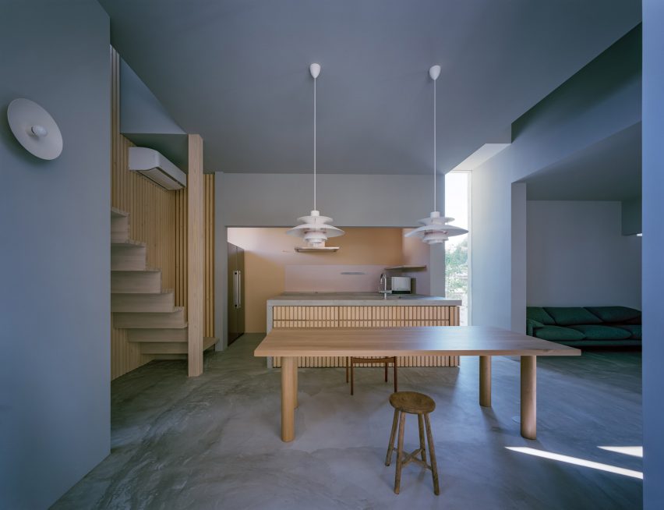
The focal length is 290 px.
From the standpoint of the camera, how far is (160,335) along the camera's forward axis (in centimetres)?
404

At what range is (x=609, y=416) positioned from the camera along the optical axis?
2730 mm

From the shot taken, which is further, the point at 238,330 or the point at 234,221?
the point at 238,330

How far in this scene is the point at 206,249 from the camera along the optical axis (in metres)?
4.90

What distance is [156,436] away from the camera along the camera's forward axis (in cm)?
239

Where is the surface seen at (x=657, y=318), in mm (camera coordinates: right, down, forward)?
(1162, 227, 1025)

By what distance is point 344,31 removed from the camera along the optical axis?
7.15ft

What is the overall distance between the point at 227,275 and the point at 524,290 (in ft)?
16.1

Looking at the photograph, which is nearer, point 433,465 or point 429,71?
point 433,465

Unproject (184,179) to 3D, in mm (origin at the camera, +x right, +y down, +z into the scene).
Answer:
(-2292, -1167, 4457)

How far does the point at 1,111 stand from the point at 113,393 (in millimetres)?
3008

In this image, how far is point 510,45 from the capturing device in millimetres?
2295

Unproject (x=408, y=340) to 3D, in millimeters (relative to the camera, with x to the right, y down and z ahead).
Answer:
(647, 719, 2420)

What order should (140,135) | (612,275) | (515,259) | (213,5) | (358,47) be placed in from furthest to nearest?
(612,275) → (515,259) → (140,135) → (358,47) → (213,5)

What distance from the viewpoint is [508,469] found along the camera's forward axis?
1970mm

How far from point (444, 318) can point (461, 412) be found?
4.90 ft

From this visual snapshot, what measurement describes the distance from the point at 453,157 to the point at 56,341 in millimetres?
4905

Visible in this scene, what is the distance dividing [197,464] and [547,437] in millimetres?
2745

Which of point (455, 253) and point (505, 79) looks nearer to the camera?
point (505, 79)

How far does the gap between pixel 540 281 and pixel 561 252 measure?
74cm

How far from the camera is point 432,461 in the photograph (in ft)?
5.88

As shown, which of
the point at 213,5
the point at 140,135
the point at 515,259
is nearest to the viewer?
the point at 213,5

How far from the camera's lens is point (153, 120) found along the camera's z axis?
11.9 ft
